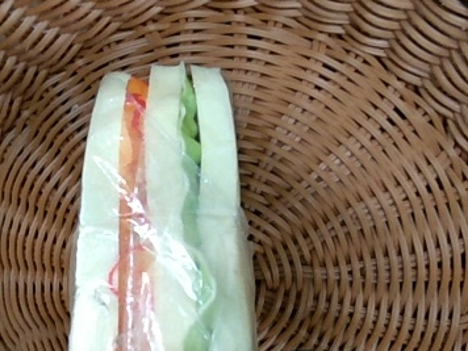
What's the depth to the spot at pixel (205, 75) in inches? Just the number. 7.2
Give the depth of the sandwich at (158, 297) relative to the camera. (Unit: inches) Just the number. 5.4
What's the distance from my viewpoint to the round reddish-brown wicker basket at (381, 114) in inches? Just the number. 8.1
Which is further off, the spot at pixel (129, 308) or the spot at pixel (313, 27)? spot at pixel (313, 27)
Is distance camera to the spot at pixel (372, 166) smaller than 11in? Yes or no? yes
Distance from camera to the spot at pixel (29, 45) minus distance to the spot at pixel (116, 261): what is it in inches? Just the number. 2.1
